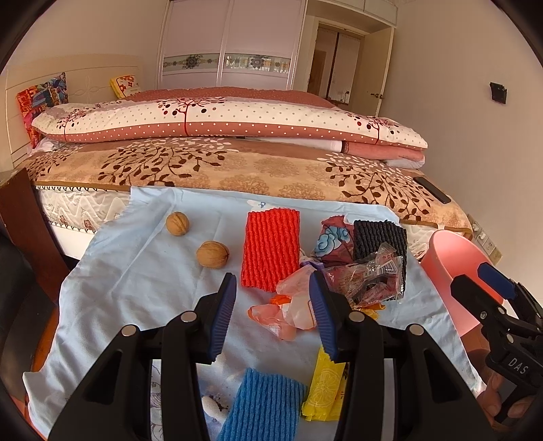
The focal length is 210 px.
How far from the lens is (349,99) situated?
2930 mm

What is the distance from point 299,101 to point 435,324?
1.42 meters

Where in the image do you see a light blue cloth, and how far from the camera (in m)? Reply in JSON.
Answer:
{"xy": [136, 271], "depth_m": 0.212}

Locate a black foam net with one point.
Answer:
[380, 241]

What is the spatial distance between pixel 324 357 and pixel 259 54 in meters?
2.72

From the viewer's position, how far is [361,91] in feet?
7.95

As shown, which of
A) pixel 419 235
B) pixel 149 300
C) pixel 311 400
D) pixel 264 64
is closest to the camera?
pixel 311 400

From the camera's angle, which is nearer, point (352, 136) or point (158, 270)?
point (158, 270)

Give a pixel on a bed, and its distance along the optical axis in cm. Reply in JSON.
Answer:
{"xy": [238, 166], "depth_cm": 46.9}

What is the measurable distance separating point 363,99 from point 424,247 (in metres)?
2.77

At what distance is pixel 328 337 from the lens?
0.248 feet

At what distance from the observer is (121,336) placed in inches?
2.24

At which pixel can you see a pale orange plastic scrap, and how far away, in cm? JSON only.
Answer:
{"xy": [288, 312], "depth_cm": 17.1}

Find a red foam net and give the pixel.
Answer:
(270, 249)

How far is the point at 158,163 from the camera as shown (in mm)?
434

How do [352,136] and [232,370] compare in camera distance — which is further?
[352,136]

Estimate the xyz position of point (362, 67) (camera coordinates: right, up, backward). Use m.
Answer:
(1.379, 2.389, -2.303)

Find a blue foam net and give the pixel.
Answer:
(265,404)

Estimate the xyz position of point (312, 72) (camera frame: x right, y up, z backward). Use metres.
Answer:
(0.649, 2.474, -2.720)

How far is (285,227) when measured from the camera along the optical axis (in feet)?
0.75

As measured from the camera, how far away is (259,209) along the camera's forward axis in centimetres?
34.3

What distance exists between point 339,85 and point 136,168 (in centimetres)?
356.7

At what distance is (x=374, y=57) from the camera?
1.92 metres
